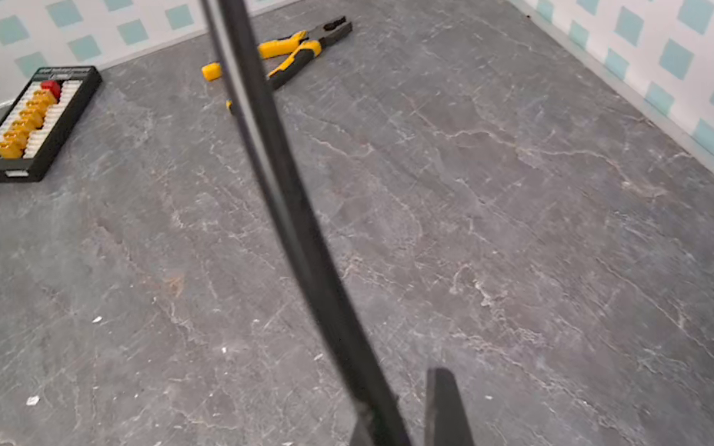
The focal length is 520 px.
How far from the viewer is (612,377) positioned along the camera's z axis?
0.36 meters

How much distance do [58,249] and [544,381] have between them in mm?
404

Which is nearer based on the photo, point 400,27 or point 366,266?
point 366,266

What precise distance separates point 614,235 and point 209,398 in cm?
32.7

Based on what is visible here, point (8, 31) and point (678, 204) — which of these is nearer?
point (678, 204)

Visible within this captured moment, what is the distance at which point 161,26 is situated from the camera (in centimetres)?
67.6

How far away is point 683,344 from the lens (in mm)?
362

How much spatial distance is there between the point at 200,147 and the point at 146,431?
0.24 metres

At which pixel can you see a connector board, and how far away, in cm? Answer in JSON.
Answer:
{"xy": [31, 121], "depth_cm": 53.7}

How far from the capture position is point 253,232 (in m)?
0.46

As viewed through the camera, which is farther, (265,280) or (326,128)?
(326,128)

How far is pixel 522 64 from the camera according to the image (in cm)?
53.4

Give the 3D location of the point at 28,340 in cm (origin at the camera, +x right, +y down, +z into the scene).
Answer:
(-24.4, 7.7, 43.0)

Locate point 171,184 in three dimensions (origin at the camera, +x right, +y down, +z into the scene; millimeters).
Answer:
(-170, -38, 498)

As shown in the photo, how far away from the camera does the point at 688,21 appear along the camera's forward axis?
430 millimetres

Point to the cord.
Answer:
(233, 4)

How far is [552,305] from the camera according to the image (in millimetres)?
389

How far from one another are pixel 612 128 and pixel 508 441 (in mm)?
287

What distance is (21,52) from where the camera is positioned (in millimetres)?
633
